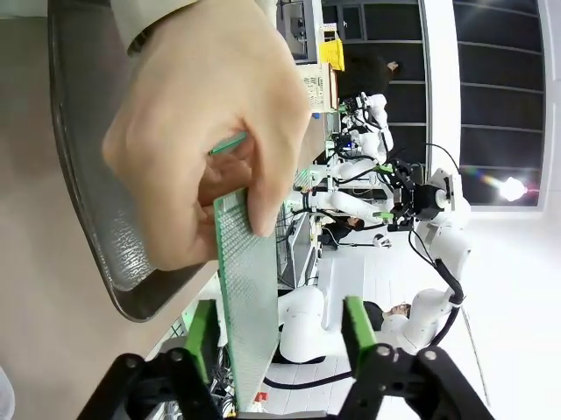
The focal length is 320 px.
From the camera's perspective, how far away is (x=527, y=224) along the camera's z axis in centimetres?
406.8

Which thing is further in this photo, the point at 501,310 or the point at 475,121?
the point at 475,121

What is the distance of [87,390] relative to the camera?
0.376 m

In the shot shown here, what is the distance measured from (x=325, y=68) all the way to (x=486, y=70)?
394.6cm

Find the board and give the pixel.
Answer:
(250, 298)

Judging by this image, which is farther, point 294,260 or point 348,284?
point 348,284

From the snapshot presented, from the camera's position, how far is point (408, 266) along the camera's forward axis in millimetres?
3759

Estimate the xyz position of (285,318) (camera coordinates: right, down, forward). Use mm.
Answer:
(14, 308, 899)

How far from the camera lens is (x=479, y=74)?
393.4 centimetres

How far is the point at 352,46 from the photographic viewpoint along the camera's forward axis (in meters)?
4.420

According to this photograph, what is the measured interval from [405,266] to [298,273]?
7.133 ft

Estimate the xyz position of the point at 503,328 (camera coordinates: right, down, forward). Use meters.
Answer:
(2.425, 1.243, 2.678)

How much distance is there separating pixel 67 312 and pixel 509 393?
3.354 metres

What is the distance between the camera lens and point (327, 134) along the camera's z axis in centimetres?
273.3

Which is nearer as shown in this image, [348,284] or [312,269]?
[348,284]

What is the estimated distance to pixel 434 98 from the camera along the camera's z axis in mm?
4307

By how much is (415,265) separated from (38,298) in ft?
13.225

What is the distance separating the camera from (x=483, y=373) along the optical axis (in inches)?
91.72
